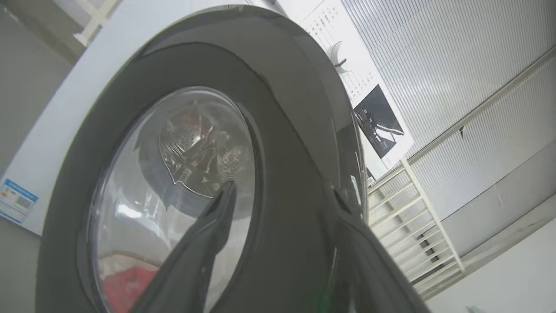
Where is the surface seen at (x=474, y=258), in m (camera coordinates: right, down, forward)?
(1.791, 0.983, 1.871)

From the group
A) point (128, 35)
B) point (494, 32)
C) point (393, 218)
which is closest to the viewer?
point (128, 35)

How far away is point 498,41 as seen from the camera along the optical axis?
3.921 feet

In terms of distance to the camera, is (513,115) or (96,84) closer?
(96,84)

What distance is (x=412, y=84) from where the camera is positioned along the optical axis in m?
1.286

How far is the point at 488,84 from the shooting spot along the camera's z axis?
130.9 centimetres

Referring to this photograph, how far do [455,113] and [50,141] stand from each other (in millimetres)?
1905

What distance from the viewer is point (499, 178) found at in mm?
1625

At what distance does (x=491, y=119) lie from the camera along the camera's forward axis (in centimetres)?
141.7

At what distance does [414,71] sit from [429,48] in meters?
0.146

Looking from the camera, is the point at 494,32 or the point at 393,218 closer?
the point at 494,32

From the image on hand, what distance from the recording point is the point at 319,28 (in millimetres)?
388

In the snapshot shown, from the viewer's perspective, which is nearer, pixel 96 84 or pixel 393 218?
pixel 96 84

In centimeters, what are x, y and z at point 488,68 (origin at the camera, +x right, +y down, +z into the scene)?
(130.5, -51.7, 126.3)

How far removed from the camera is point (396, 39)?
1182 mm

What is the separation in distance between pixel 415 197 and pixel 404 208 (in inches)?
4.57

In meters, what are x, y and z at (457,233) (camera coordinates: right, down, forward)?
(1.560, 0.717, 1.809)

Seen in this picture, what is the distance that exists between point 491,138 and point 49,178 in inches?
89.31

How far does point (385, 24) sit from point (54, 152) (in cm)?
145.8

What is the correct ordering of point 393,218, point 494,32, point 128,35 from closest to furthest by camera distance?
point 128,35 < point 494,32 < point 393,218

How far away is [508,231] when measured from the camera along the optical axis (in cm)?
181.5

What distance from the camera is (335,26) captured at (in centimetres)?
39.5

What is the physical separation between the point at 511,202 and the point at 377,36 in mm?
1894
